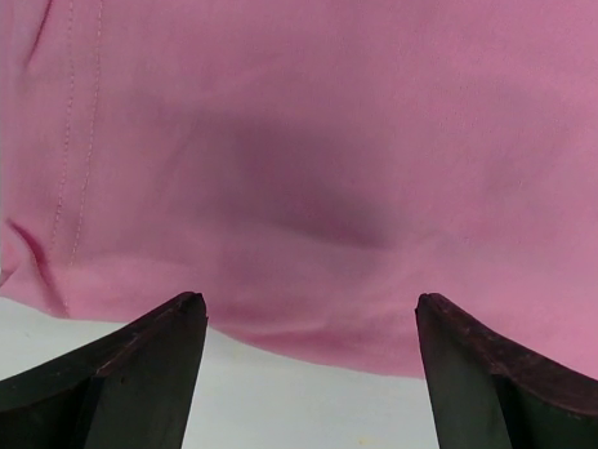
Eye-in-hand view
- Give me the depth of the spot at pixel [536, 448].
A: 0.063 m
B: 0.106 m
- A
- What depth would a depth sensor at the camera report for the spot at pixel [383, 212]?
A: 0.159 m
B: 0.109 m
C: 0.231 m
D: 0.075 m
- A
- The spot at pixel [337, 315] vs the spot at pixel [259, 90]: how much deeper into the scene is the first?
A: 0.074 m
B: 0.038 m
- B
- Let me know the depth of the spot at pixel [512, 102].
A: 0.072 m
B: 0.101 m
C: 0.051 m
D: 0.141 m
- D
